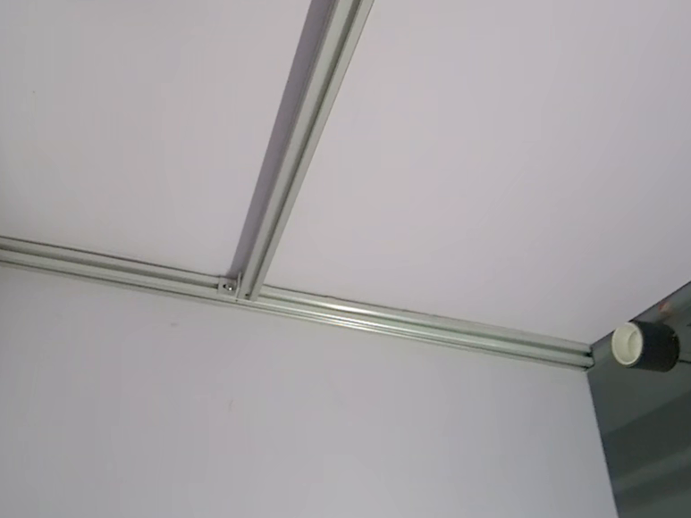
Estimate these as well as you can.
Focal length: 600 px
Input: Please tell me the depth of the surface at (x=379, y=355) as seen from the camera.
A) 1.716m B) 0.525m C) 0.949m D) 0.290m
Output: C)
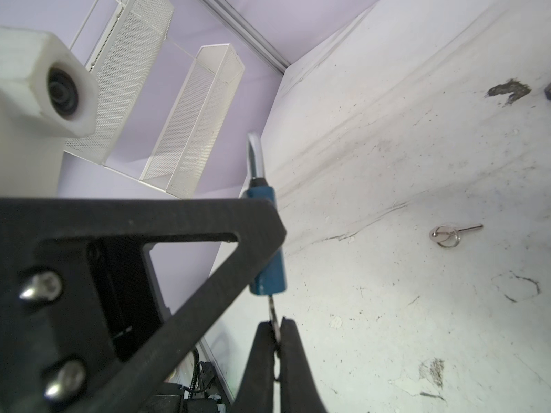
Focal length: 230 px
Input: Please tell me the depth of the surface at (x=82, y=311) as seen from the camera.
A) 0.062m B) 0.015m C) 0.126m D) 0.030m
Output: A)
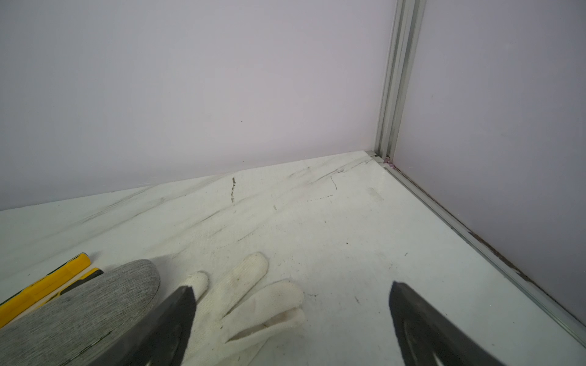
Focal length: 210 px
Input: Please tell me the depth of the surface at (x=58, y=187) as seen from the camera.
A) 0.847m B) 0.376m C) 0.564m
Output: B)
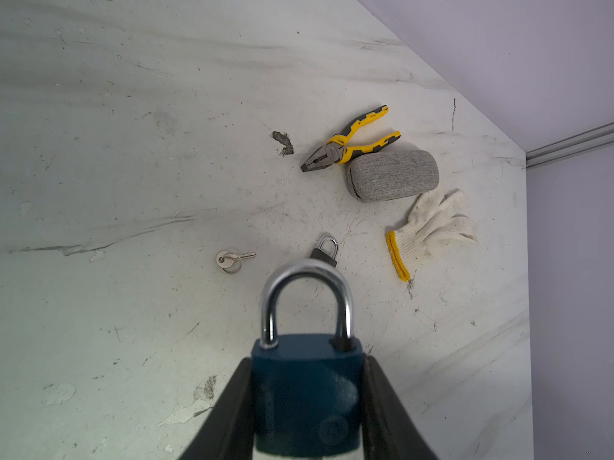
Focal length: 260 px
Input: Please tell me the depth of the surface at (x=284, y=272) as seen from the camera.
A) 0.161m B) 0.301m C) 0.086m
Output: C)
